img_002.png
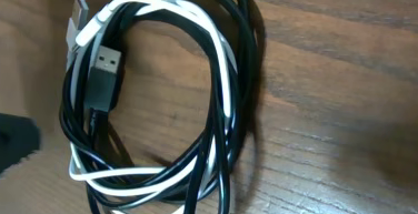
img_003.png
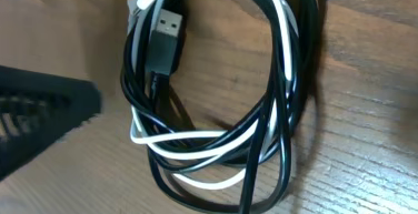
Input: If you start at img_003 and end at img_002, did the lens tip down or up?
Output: up
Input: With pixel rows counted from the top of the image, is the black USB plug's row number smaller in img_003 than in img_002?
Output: yes
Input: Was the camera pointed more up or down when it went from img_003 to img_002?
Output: up
